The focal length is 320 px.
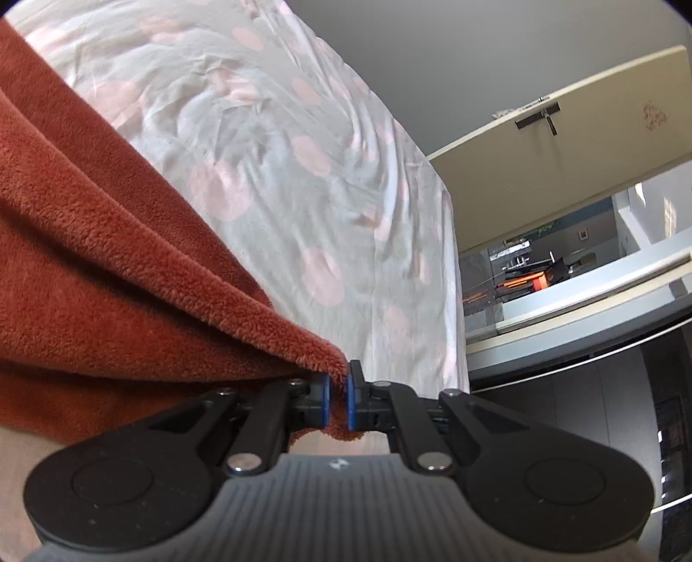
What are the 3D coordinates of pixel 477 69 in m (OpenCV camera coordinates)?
(0.673, -1.073, 1.199)

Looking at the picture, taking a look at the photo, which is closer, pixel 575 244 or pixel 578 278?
pixel 578 278

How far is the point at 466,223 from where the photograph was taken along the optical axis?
1857mm

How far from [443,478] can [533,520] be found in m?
0.020

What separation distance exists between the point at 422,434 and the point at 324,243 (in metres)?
0.341

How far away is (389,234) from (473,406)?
0.469 metres

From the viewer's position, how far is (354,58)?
127.8 centimetres

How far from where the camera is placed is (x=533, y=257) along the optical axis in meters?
4.108

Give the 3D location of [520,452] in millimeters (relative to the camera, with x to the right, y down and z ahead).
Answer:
(38, 34, 54)

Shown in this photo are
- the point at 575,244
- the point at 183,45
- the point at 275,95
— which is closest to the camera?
the point at 183,45

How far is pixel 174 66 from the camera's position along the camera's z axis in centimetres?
28.6

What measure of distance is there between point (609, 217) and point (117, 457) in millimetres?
5681

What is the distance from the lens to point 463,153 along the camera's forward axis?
1.459 meters

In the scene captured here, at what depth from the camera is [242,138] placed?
34.2 centimetres

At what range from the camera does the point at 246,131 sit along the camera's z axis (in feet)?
1.144

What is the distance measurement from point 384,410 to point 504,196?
1891mm

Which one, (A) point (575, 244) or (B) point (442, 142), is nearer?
(B) point (442, 142)

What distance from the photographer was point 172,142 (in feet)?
0.868

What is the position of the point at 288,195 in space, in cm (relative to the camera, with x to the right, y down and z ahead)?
(-6.0, -11.2, 37.1)

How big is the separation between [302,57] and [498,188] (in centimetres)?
141.8

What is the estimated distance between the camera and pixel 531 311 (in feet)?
8.503

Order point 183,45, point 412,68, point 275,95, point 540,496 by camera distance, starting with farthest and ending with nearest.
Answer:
point 412,68 → point 275,95 → point 183,45 → point 540,496
